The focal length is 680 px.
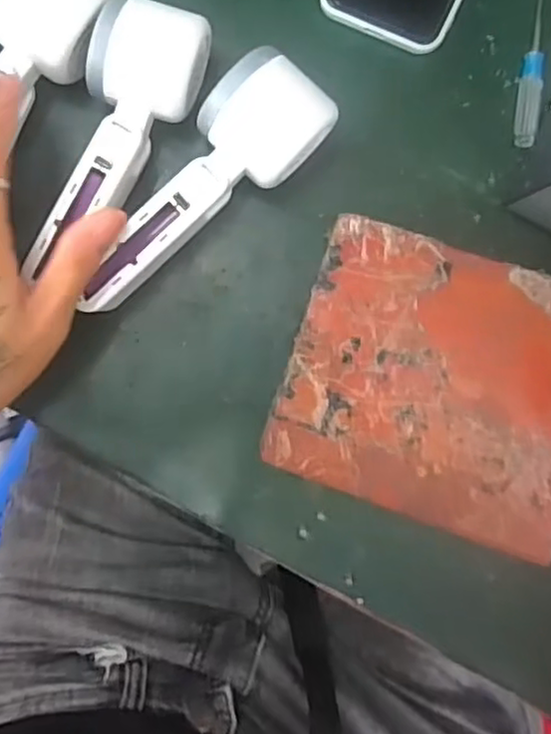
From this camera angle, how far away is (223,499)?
38.2 cm

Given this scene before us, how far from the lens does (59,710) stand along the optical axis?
0.48 meters

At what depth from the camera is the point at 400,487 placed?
0.35 m

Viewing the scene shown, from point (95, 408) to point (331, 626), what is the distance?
28.7cm

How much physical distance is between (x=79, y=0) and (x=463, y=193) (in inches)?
9.27

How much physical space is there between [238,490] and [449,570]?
12.0 cm

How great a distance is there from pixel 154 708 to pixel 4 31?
42.6cm

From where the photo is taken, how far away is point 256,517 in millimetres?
383

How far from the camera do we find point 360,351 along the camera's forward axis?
343mm

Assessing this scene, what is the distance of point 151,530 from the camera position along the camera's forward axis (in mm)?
543

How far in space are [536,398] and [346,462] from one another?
0.10 m

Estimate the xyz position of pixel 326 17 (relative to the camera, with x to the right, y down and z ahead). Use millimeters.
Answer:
(30, -201, 366)

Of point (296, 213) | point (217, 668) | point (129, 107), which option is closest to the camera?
point (129, 107)

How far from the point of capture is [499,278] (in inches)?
13.59

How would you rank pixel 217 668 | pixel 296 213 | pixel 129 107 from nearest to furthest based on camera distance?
pixel 129 107 < pixel 296 213 < pixel 217 668

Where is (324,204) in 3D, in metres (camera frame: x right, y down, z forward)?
(0.027, -0.093, 0.377)

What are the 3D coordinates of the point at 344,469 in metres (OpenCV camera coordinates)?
(0.031, 0.046, 0.348)

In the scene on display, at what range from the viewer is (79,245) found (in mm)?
298

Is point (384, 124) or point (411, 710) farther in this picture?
point (411, 710)

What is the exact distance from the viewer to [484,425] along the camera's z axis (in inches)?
13.75

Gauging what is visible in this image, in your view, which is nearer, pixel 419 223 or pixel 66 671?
pixel 419 223

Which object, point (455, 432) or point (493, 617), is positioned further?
point (493, 617)

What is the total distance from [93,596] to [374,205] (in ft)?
1.13
